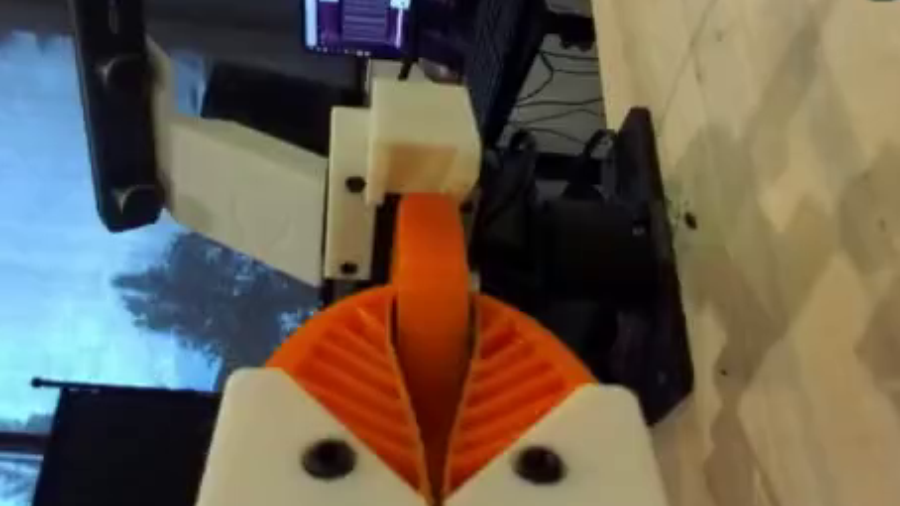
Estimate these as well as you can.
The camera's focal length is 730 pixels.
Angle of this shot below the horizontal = 7°
